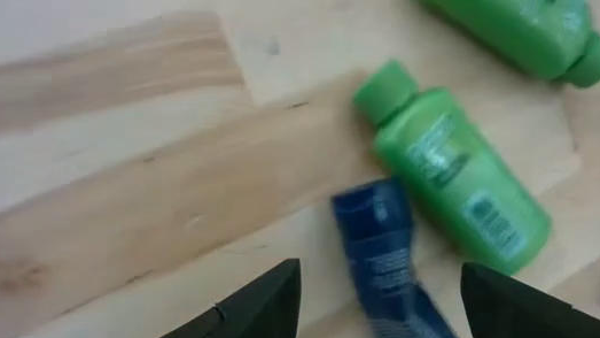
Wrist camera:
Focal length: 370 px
- With the camera turning rightward, would whatever is at the centre of the current view leave the shot earlier or later than the bottle at pixel (433, 148)?
= earlier
- The bottle at pixel (433, 148) would fall on which page of a book spread, left or right, if the image is printed mirrored?
= left
